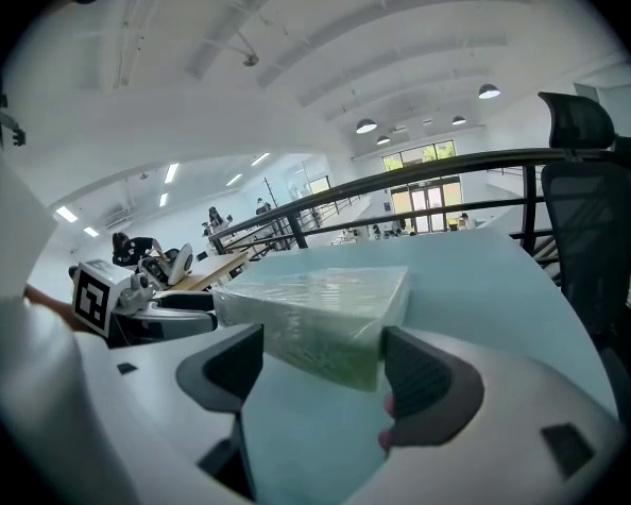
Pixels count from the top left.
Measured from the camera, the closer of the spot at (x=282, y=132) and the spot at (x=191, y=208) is the spot at (x=282, y=132).
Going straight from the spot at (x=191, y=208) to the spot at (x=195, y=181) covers 1.12 metres.
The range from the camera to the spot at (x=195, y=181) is 4.84 metres.
